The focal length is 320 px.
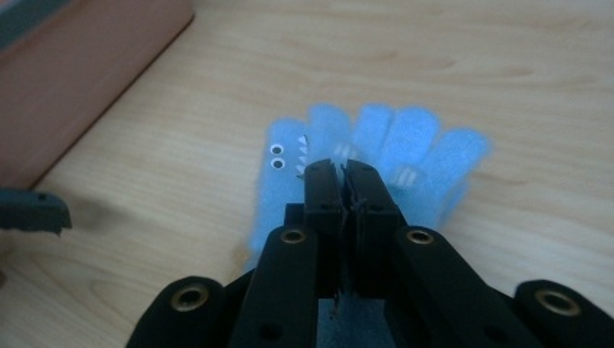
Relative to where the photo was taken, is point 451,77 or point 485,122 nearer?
point 485,122

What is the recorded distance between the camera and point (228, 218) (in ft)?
0.596

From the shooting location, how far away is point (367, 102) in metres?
0.217

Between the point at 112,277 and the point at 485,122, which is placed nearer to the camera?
the point at 112,277

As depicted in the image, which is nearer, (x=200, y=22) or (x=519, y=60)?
(x=519, y=60)

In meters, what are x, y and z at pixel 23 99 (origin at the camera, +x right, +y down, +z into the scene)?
(-0.173, -0.046, 0.192)

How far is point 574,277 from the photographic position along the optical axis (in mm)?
143

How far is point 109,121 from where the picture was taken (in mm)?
240

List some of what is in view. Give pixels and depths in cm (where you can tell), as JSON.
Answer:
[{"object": "blue gloves", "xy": [406, 145]}, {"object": "pink bin", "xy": [80, 64], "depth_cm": 21.7}]

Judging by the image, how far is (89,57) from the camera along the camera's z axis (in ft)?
0.724

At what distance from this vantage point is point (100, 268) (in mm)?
174

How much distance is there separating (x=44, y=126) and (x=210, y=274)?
156 millimetres

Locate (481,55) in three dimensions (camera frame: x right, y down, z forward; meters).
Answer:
(0.128, -0.087, 0.227)

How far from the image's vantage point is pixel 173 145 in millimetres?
218

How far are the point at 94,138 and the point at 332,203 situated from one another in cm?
22.4

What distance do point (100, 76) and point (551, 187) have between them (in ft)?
0.993

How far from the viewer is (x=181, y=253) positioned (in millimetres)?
174

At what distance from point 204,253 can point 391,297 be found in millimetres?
123
